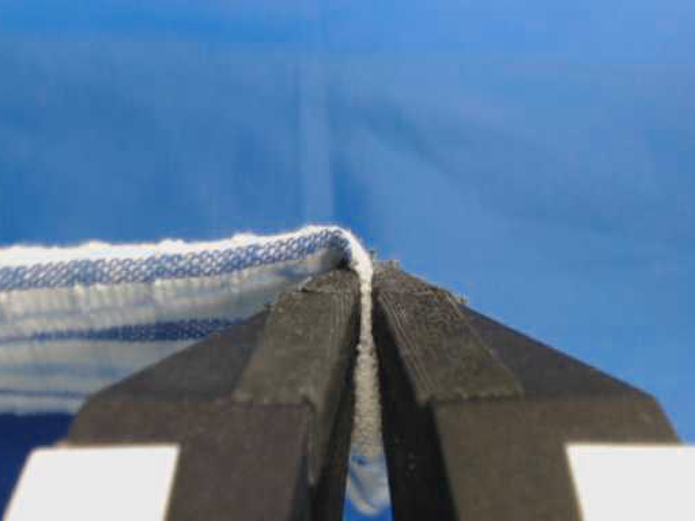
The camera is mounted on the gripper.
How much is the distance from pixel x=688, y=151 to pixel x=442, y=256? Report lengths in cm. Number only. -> 11.1
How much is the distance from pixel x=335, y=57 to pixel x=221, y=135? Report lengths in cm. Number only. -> 5.6
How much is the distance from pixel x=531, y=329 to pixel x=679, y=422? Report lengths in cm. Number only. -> 5.6
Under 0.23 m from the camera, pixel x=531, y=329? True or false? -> false
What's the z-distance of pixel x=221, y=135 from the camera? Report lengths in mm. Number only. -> 310
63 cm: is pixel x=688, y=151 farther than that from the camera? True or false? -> false
